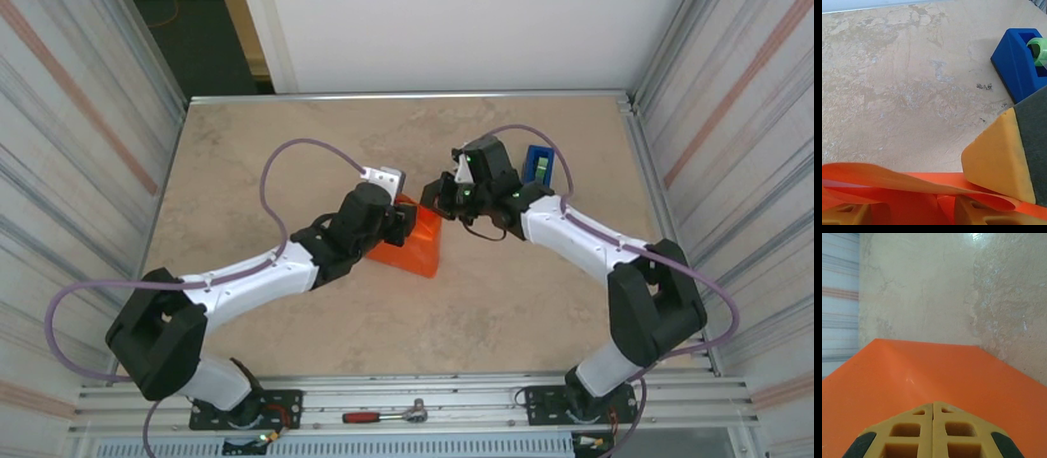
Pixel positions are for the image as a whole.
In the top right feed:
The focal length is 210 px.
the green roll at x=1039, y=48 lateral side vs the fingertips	right
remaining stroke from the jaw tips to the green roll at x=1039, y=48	27.9 cm
